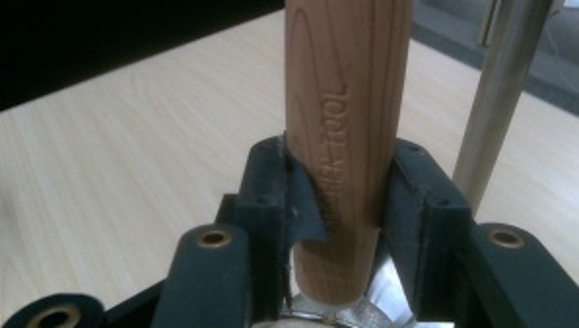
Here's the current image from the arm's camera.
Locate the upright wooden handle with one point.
(346,72)
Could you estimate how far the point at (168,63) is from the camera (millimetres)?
568
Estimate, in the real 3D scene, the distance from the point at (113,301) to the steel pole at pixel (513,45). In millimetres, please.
314
